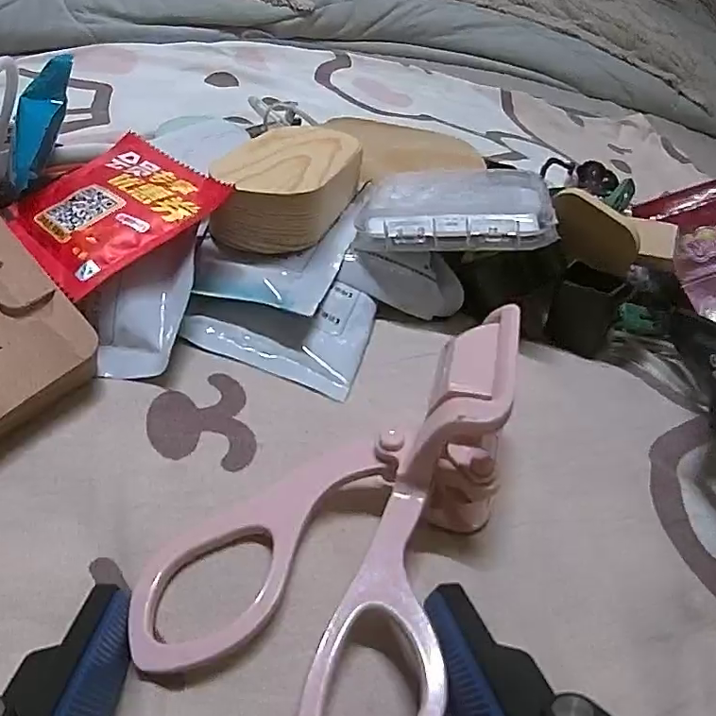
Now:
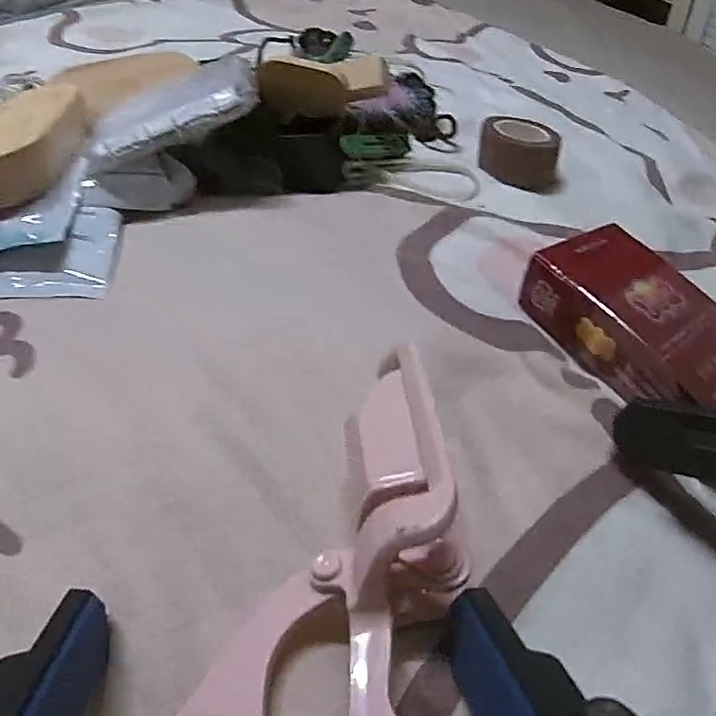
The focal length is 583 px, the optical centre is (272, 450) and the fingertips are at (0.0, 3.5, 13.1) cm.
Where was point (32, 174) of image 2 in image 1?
[295, 226]
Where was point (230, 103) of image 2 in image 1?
[530, 231]
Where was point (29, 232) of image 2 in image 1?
[275, 291]
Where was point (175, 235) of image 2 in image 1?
[428, 352]
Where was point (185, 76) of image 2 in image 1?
[474, 175]
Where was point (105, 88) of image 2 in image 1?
[381, 154]
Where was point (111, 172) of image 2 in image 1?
[379, 255]
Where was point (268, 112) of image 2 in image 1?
[557, 250]
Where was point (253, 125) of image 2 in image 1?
[542, 259]
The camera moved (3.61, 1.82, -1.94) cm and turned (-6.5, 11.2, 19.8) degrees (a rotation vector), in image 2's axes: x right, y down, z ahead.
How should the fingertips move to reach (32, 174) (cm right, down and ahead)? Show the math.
In image 1: (295, 226)
Lens distortion: too large to triangulate
Depth by eye ≈ 19.4 cm
Right of the camera ≈ -9.3 cm
Down from the camera ≈ -10.7 cm
Offset = (right, down, depth) - fingertips = (-9.3, -10.7, 19.4) - (0.0, 3.5, 13.1) = (-9.3, -14.2, 6.3) cm
Between the fingers? no
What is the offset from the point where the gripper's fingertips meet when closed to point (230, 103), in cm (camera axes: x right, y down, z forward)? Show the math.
In image 1: (530, 231)
Lens distortion: too large to triangulate
Depth by eye ≈ 19.1 cm
Right of the camera ≈ -1.6 cm
Down from the camera ≈ -13.1 cm
Offset = (right, down, depth) - fingertips = (-1.6, -13.1, 19.1) - (0.0, 3.5, 13.1) = (-1.6, -16.6, 6.0) cm
Between the fingers? no
